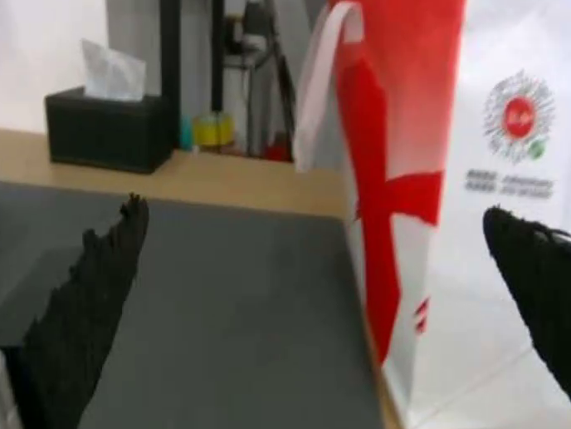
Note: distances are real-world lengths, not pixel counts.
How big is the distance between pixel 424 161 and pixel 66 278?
25.3 centimetres

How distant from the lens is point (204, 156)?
85.4 cm

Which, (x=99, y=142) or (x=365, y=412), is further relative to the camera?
(x=99, y=142)

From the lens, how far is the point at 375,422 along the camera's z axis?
0.338 meters

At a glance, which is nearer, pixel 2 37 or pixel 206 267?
pixel 206 267

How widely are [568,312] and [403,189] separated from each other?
0.217 m

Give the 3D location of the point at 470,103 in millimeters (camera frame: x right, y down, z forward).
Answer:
(124, -56, 272)

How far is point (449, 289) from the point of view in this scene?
295 mm

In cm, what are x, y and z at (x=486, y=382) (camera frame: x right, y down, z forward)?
(15.3, 9.6, 30.8)

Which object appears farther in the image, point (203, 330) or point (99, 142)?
point (99, 142)

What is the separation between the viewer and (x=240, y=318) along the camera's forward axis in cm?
43.1

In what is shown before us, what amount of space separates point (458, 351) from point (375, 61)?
17.8 cm

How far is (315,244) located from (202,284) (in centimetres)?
17.6

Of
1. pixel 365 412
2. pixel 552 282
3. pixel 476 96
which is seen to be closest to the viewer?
pixel 552 282

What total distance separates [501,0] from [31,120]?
3.141 feet

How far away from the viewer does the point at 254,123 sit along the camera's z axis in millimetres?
2277

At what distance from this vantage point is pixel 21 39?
85.7cm

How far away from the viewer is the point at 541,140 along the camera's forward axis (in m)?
0.271

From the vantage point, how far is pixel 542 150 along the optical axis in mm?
272

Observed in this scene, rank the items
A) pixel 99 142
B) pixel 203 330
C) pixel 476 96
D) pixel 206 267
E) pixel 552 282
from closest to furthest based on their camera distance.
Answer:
pixel 552 282, pixel 476 96, pixel 203 330, pixel 206 267, pixel 99 142

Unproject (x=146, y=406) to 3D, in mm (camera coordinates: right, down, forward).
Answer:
(-115, 119, 332)

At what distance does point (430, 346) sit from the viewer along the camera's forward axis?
12.07 inches

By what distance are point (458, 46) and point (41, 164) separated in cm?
74.0
